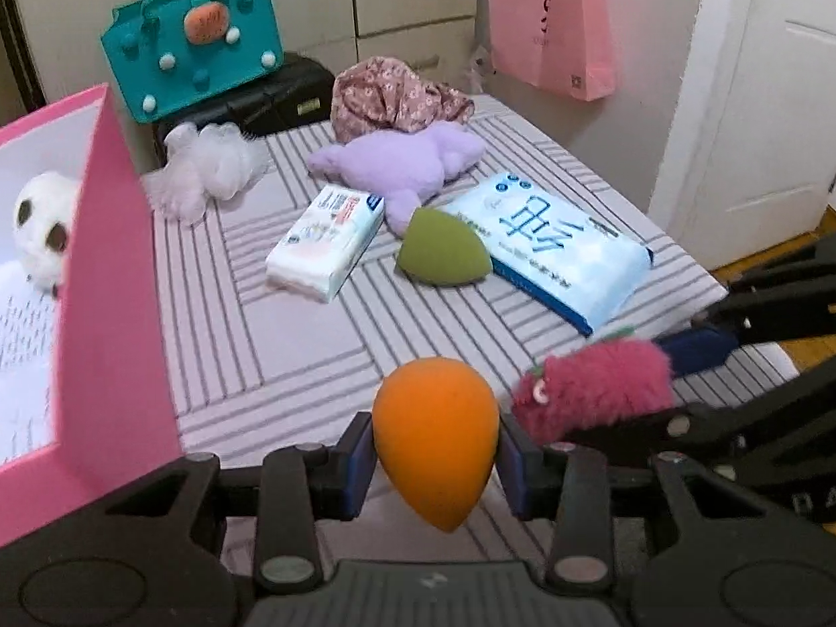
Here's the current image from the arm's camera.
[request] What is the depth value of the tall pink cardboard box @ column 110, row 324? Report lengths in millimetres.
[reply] 163 mm
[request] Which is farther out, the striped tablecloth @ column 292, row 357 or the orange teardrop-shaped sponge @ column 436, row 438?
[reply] the striped tablecloth
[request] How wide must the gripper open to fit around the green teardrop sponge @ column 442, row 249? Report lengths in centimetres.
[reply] 5.0 cm
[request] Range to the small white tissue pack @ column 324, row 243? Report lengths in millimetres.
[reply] 272 mm
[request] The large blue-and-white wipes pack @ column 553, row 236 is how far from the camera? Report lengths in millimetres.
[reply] 282 mm
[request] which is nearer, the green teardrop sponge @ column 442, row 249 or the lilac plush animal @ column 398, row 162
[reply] the green teardrop sponge
